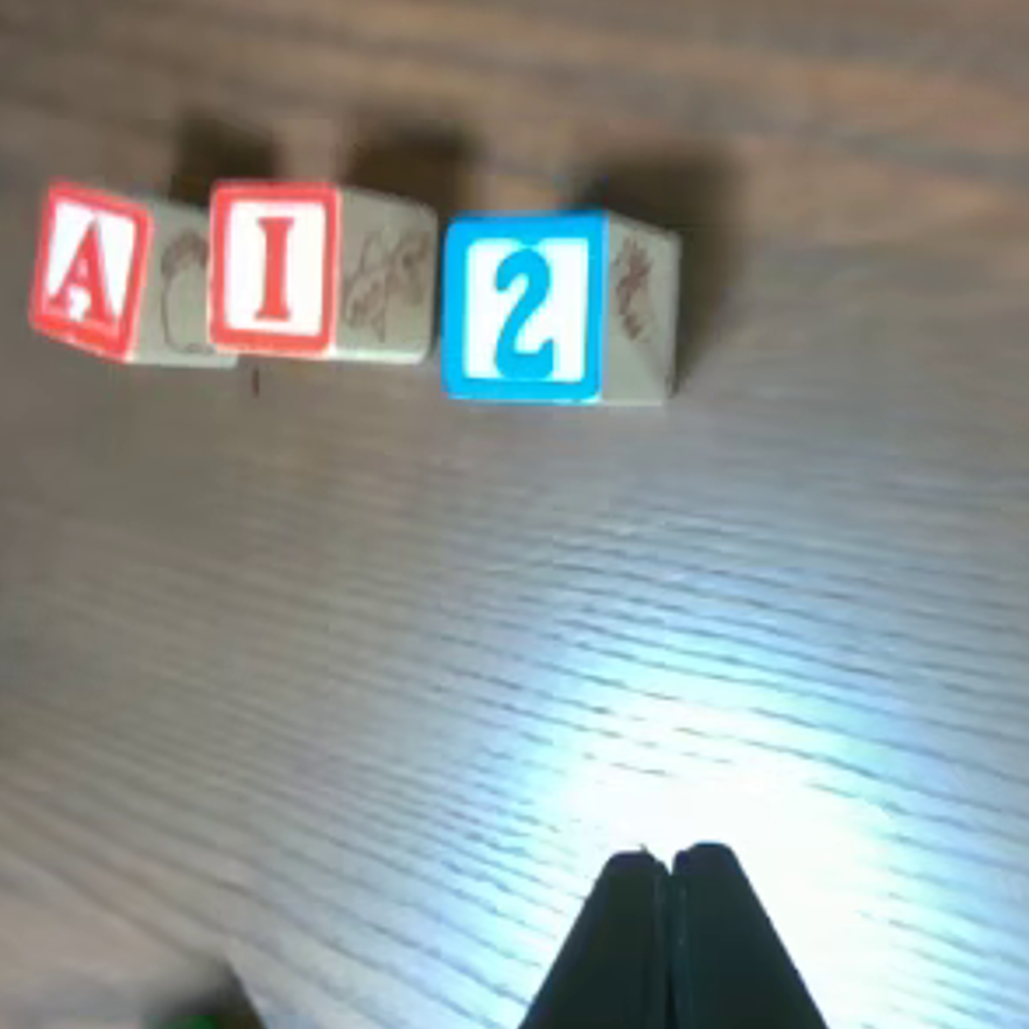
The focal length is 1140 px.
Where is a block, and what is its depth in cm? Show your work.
Location: (561, 292)
Opposite edges: (446, 308), (673, 308)
Size in the image = 673 - 446 = 227 px
Real size ~ 3.9 cm
Distance = focal length * real size / size in the image = 1140 * 3.9 / 227 = 19.6 cm
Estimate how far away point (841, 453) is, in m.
0.196
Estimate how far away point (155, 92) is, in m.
0.252
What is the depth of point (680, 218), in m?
0.204
